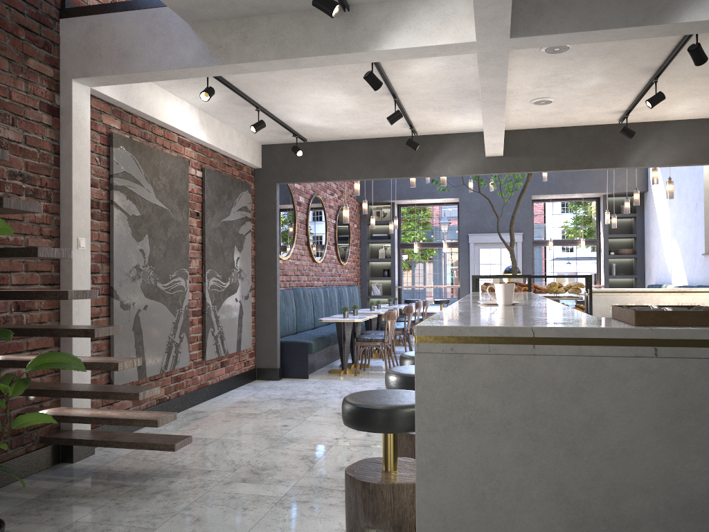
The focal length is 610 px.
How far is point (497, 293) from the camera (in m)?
2.75
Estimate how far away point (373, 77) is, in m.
4.65
